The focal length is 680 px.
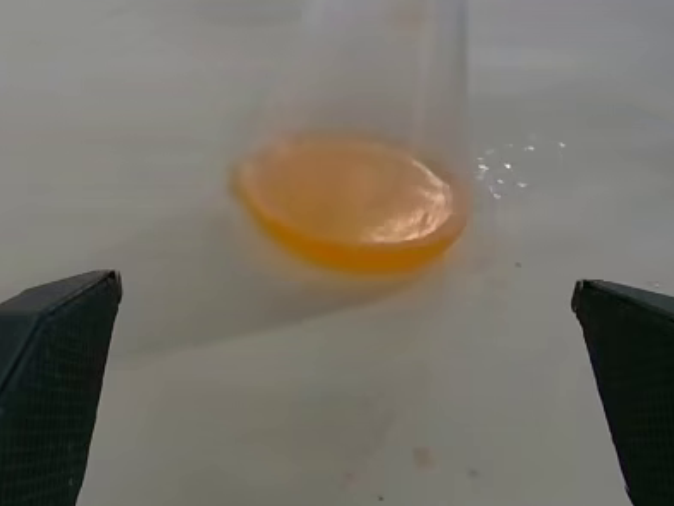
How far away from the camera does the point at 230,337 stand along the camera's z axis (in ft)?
0.649

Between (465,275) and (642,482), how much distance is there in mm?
156

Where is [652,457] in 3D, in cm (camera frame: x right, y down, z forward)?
(3.9, 2.5, 8.5)

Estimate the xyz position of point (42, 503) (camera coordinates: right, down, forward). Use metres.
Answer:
(-0.032, 0.027, 0.070)

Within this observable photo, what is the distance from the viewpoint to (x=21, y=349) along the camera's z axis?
0.069 metres

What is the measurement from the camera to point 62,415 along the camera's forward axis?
0.249 ft

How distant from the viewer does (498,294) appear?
0.236 m

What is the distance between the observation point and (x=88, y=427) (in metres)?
0.086

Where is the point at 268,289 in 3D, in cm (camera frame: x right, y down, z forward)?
(-2.3, 1.2, 21.9)

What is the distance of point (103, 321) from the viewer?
0.095 m

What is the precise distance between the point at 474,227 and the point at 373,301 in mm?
65

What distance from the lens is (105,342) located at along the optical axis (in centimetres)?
9.5

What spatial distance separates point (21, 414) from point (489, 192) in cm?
24.5

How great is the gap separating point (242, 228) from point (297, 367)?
6.9 centimetres

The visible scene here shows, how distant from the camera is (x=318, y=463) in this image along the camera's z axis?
16.7 centimetres

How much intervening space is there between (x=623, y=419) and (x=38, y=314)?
0.077 m

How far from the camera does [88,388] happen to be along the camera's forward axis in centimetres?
8.7
